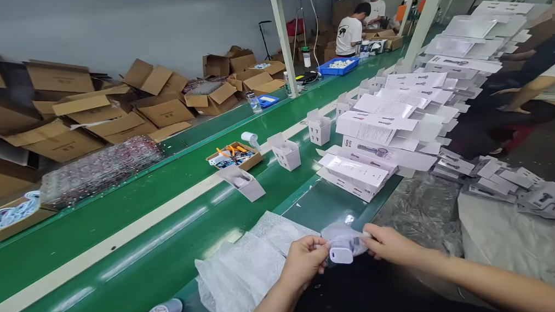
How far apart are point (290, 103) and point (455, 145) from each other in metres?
1.830

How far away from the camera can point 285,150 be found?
68.9 centimetres

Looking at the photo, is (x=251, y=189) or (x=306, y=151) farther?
(x=306, y=151)

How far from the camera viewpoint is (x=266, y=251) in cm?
54.3

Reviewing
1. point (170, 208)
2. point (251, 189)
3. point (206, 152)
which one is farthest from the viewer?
point (206, 152)

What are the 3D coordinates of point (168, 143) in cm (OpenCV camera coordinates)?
(-67.3, -10.8, 114.9)

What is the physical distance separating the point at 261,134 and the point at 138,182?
85.1 centimetres

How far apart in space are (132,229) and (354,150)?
3.068 feet

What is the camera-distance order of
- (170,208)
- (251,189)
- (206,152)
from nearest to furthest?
(251,189)
(170,208)
(206,152)

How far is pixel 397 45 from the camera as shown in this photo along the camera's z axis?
1852 mm

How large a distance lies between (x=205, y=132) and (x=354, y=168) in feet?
3.365

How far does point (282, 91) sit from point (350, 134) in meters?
1.256

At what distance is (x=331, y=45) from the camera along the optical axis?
3.216 metres

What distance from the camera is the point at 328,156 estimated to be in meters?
0.565

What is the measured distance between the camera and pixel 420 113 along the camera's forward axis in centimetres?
49.5

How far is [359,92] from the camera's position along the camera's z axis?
936mm

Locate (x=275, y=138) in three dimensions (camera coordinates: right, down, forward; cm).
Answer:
(-0.7, -9.1, 68.6)

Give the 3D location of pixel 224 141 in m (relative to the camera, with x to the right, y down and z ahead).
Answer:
(-0.364, -0.142, 1.242)

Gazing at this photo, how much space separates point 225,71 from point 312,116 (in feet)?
12.736

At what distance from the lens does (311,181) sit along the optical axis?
2.443ft

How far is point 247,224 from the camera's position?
65.7 cm
